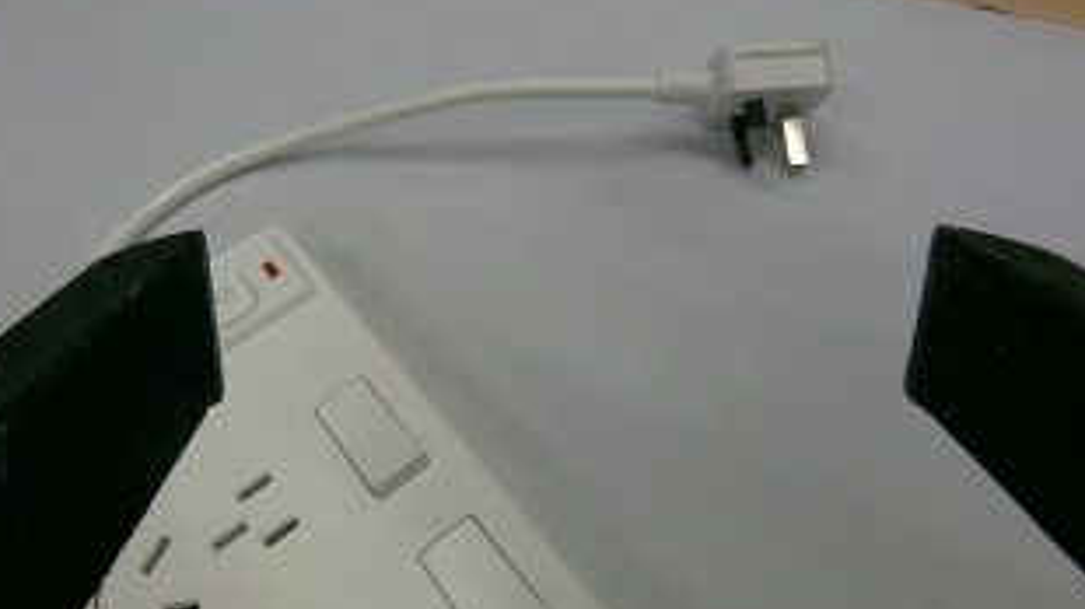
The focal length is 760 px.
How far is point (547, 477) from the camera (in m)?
0.185
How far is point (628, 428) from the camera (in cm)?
19.2
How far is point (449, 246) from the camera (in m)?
0.239
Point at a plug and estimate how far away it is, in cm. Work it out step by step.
Location: (761, 85)
Endpoints: (666, 103), (817, 103)
Span in the image = 817 - 666 = 151 px
Physical span ~ 4.7 cm
Depth = focal length * physical span / span in the image = 760 * 4.7 / 151 = 23.7 cm
